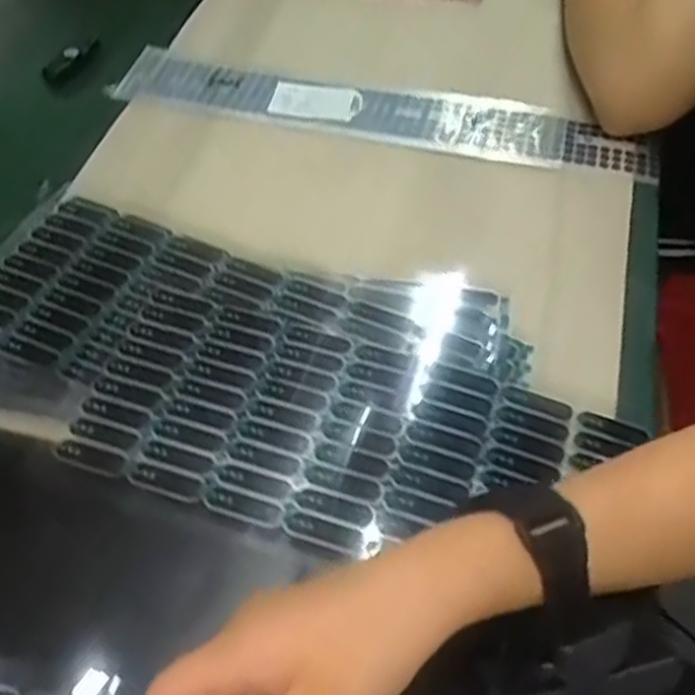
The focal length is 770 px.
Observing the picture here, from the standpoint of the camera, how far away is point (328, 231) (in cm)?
61.6

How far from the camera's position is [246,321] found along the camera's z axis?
44.1cm

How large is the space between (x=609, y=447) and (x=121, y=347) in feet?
0.880

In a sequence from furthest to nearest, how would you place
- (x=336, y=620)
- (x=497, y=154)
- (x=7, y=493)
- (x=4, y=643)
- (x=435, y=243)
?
(x=435, y=243)
(x=497, y=154)
(x=7, y=493)
(x=4, y=643)
(x=336, y=620)

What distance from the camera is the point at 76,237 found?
0.486m

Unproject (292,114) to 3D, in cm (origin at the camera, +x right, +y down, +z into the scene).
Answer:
(-4.1, -17.1, 57.1)

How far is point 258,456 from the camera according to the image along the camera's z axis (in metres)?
0.389

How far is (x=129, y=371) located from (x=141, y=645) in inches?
5.71

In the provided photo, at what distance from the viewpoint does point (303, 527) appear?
14.50 inches

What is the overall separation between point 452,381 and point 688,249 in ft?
1.603

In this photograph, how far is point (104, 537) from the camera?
1.201 feet

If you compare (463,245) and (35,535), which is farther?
(463,245)

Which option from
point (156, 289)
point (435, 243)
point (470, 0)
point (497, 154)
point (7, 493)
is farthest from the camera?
point (470, 0)

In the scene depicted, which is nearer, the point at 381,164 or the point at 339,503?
the point at 339,503

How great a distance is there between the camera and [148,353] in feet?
1.402

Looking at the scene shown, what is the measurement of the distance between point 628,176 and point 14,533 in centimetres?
43.6

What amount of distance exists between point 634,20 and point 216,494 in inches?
16.86

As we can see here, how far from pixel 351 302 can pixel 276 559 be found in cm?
15.9

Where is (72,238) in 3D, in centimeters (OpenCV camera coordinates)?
(-17.2, -6.9, 48.6)

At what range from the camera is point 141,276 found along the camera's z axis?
46.2cm

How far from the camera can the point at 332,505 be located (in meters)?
0.375

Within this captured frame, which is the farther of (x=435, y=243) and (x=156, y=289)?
(x=435, y=243)

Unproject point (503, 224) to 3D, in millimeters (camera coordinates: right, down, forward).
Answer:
(114, -90, 565)
